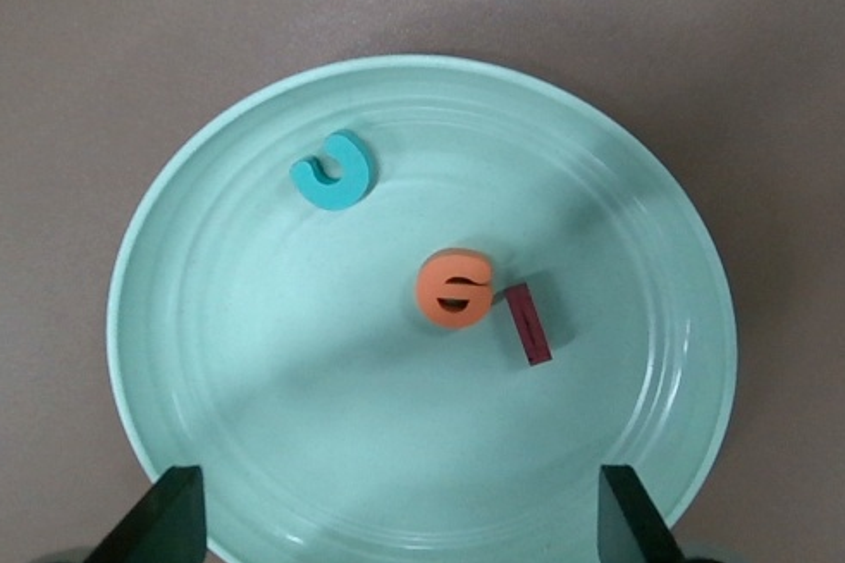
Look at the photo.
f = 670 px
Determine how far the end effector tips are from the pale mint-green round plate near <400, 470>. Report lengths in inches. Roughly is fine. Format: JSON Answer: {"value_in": 3}
